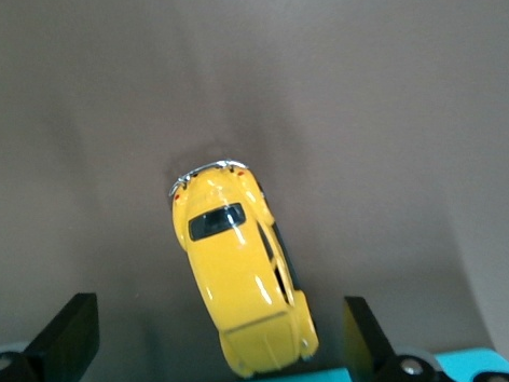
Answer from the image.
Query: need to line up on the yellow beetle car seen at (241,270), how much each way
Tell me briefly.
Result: Roughly 6 mm to the right and 4 mm up.
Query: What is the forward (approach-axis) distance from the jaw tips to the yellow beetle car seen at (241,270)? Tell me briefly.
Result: Estimated 27 mm.
